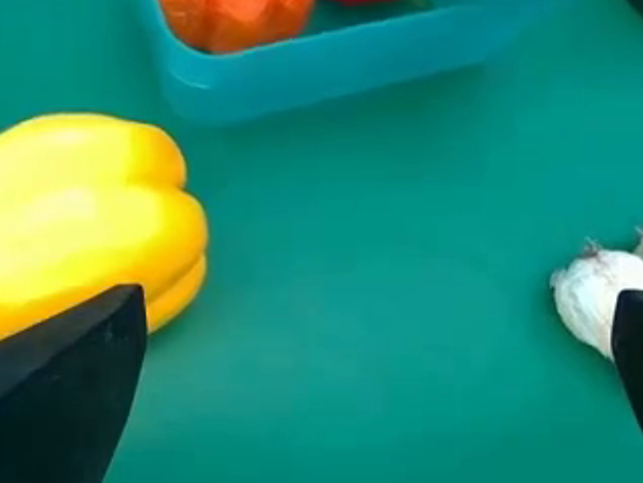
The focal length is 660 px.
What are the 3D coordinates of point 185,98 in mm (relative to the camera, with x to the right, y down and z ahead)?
(-55, -58, 259)

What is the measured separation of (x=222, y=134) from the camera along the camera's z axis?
286 mm

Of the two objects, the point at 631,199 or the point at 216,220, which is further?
the point at 631,199

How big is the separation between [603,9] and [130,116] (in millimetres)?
269

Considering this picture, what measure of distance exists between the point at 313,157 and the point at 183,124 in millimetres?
59

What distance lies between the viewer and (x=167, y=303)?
0.667 ft

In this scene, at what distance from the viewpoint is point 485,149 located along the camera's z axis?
31.8 cm

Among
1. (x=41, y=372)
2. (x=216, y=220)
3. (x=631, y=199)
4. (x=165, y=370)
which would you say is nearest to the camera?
(x=41, y=372)

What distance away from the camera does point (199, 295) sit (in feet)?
0.86

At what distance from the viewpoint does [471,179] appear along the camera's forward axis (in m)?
0.31

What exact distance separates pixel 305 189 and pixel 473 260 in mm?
82

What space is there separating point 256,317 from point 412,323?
0.07 metres

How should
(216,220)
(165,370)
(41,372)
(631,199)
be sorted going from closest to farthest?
(41,372)
(165,370)
(216,220)
(631,199)

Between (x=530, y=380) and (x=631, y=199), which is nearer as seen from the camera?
(x=530, y=380)

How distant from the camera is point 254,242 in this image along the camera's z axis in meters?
0.27

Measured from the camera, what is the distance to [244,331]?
0.858ft

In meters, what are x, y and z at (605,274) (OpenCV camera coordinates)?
(0.117, 0.014, 0.277)

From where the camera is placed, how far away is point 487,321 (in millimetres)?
289

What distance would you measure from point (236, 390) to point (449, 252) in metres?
0.11

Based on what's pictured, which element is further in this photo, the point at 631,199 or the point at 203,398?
the point at 631,199

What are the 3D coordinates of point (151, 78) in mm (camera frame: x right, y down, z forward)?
(-76, -73, 286)

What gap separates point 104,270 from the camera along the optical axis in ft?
0.57

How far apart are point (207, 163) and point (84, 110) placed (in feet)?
0.19
